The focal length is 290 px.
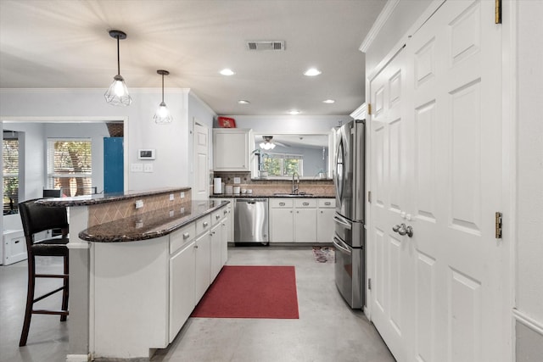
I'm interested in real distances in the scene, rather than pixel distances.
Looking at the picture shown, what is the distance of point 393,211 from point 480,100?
0.99 m

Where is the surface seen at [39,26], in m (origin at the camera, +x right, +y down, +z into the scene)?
(-1.89, -1.26, 2.35)

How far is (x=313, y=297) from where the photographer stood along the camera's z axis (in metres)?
2.93

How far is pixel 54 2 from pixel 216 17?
1.12 metres

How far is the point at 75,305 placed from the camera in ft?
6.10

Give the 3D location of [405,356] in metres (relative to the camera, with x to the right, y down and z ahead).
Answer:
(0.79, 1.04, 1.70)

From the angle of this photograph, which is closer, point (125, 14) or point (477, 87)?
point (477, 87)

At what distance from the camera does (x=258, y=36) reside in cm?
252

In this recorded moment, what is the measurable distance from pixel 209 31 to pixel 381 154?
1732 mm

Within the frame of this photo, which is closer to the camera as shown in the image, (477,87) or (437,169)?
(477,87)

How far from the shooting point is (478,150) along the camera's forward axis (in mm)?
1104

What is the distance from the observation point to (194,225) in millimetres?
2477

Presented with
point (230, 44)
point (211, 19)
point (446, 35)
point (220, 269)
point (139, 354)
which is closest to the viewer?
point (446, 35)

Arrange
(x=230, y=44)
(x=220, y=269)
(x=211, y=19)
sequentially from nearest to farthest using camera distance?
(x=211, y=19), (x=230, y=44), (x=220, y=269)

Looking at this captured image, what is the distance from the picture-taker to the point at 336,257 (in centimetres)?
315

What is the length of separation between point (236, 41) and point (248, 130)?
9.53ft

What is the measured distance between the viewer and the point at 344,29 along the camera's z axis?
2.37 meters

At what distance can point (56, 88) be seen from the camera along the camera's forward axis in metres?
3.98

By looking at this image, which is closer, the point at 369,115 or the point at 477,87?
the point at 477,87

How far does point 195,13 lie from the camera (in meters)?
2.17

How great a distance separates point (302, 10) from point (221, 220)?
2.38 meters

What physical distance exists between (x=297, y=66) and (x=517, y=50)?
2.46 m

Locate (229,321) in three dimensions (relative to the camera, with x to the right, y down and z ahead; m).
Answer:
(-0.35, 1.19, 2.44)
